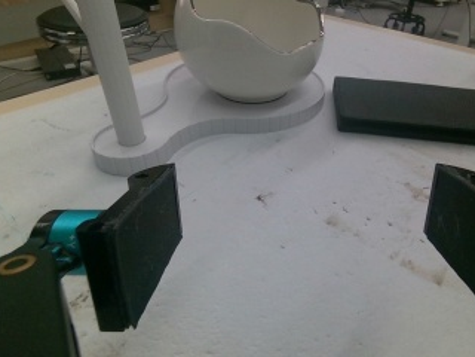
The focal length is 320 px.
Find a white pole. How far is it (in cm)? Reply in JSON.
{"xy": [122, 107], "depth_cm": 22.7}
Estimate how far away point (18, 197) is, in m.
0.213
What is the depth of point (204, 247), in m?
0.191
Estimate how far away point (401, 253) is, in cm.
19.6
